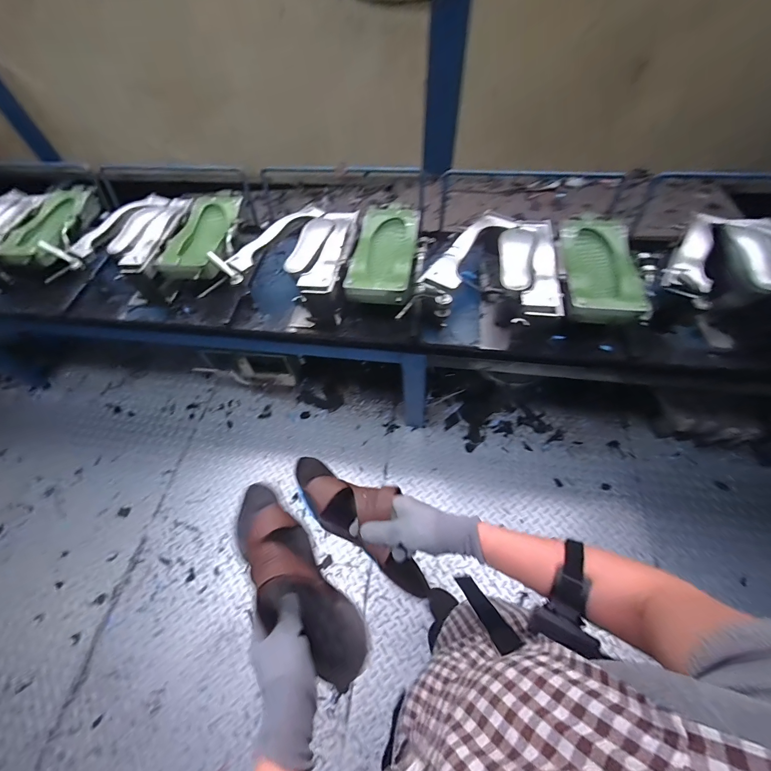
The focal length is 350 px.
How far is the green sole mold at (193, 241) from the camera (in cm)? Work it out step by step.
Opposite edges: (230, 193), (177, 279)
Real size: about 33.2 cm
Apparent size = sqrt((230 - 177)^2 + (279 - 193)^2) = 101 px
Distance = focal length * real size / apparent size = 350 * 33.2 / 101 = 115.0 cm
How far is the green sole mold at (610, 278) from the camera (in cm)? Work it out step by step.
Opposite edges: (604, 219), (604, 324)
Real size: about 29.4 cm
Apparent size = 324 - 219 = 105 px
Distance = focal length * real size / apparent size = 350 * 29.4 / 105 = 98.0 cm
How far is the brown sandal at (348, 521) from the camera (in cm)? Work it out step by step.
Opposite edges: (296, 479), (426, 580)
Real size: about 25.2 cm
Apparent size = sqrt((426 - 296)^2 + (580 - 479)^2) = 165 px
Distance = focal length * real size / apparent size = 350 * 25.2 / 165 = 53.5 cm
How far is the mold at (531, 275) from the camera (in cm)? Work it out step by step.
Opposite edges: (522, 222), (537, 316)
Real size: about 26.7 cm
Apparent size = sqrt((537 - 522)^2 + (316 - 222)^2) = 95 px
Distance = focal length * real size / apparent size = 350 * 26.7 / 95 = 98.4 cm
